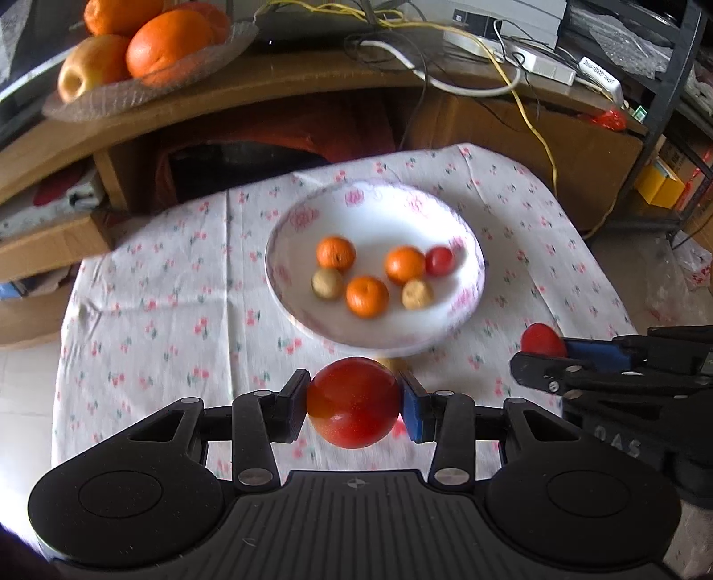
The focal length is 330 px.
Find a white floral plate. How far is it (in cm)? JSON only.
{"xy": [379, 216], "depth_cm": 32.5}
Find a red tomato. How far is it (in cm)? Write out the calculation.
Position in the image: (355, 395)
Endpoints: (310, 419), (397, 386)
Apparent size = √((397 − 310)² + (419 − 386)²) = 93 px
Real size ≈ 3.8 cm
Distance from the camera = focal length × real size ÷ apparent size = 330 × 3.8 ÷ 93 = 13.5 cm
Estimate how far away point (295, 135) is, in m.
0.362
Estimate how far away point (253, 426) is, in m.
0.082
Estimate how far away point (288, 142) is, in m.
0.360
